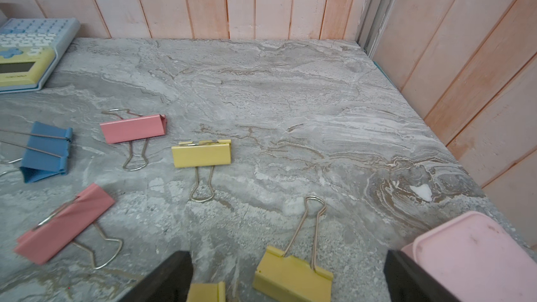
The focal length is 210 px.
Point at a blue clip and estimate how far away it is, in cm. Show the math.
Location: (40, 164)
Opposite edges: (41, 179), (51, 125)
Apparent size = sqrt((51 - 41)**2 + (179 - 125)**2) = 55 px
Actual size ~ 5.0 cm
Depth = focal length * actual size / apparent size = 210 * 5.0 / 55 = 19.1 cm
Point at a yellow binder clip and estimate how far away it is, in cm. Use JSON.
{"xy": [294, 282], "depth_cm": 14.3}
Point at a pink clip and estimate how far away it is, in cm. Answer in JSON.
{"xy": [55, 232], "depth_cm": 14.5}
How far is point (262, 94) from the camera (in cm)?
29.1
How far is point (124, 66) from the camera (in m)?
0.296
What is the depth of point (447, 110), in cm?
30.9
